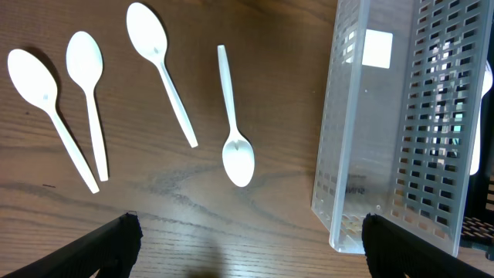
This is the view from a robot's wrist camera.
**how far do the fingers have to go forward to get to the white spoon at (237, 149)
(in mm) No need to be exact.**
194 mm.

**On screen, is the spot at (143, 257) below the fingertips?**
Yes.

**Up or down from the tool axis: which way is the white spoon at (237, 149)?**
To aim directly at the white spoon at (237, 149), the end effector must shift, in its own frame, down.

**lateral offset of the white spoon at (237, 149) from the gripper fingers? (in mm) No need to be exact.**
14 mm left to line up with the white spoon at (237, 149).

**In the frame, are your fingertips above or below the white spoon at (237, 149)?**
The fingertips appear below the white spoon at (237, 149) in the frame.

